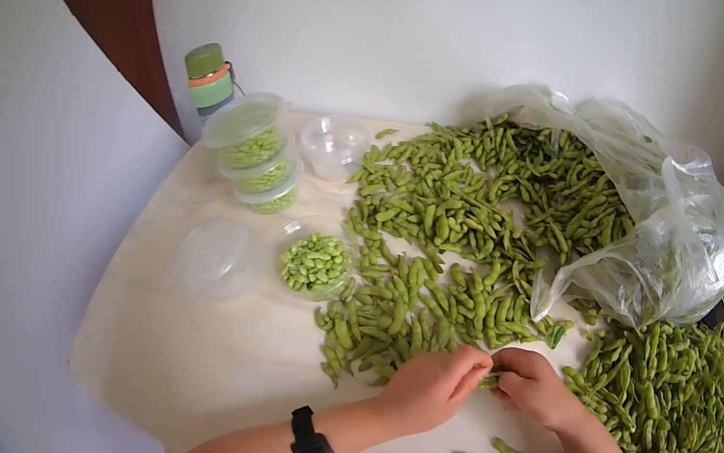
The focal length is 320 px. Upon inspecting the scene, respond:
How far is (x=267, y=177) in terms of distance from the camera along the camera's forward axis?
0.423m

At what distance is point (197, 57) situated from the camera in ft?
1.347

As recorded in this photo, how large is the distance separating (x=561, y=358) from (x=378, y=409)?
0.248m

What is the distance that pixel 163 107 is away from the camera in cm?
64.4

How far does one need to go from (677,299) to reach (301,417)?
447 millimetres

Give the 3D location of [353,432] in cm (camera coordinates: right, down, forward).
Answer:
(-1.7, 19.1, 25.4)

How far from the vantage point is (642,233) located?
0.253 m

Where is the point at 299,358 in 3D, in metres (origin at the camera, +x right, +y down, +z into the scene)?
(-0.078, 0.156, 0.353)

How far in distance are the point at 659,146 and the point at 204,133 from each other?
75.5 cm

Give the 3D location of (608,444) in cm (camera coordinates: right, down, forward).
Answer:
(22.5, 22.4, 18.7)

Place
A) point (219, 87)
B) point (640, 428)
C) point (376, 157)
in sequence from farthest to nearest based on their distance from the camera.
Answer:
point (376, 157)
point (219, 87)
point (640, 428)

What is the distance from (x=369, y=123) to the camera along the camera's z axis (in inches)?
26.32

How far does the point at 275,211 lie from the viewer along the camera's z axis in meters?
0.491

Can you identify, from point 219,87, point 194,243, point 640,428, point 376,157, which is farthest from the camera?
point 376,157

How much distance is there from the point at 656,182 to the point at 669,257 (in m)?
0.136

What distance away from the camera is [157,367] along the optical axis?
32.0 centimetres

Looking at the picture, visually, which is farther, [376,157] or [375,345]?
[376,157]

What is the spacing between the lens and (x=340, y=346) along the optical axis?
14.22 inches

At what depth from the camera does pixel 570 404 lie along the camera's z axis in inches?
8.70

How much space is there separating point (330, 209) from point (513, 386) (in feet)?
1.241

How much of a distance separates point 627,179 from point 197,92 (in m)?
0.715

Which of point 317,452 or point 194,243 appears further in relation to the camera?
point 194,243
